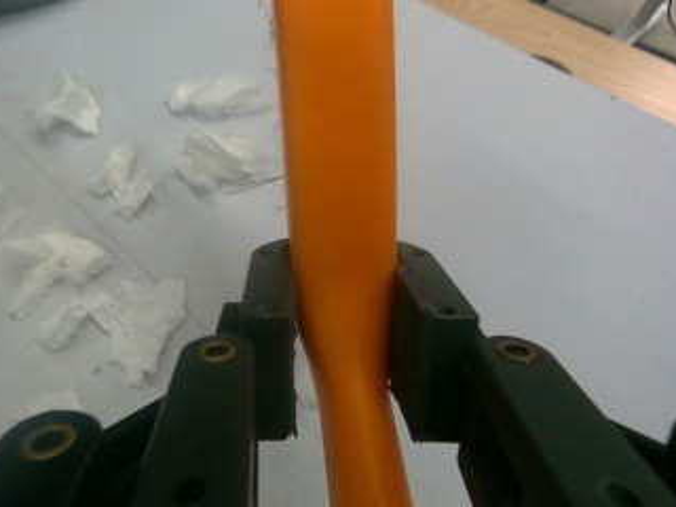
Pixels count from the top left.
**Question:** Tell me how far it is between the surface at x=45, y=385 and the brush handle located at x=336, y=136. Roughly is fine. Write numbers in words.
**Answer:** One hundred eighty-seven millimetres.

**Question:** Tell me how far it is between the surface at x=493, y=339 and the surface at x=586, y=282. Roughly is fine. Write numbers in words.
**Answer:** One hundred ninety-eight millimetres.

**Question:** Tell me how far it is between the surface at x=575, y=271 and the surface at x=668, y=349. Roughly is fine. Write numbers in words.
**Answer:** Fifty-three millimetres.

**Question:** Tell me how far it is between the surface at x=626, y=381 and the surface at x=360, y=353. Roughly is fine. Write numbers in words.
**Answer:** One hundred eighty-six millimetres.

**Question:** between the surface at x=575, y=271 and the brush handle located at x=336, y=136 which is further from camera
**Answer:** The surface at x=575, y=271.

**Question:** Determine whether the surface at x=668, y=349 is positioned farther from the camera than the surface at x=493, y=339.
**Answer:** Yes.

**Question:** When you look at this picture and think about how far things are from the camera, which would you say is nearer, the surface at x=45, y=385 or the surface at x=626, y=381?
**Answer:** The surface at x=45, y=385.

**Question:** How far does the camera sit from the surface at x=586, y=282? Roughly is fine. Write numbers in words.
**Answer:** Two hundred forty-seven millimetres.

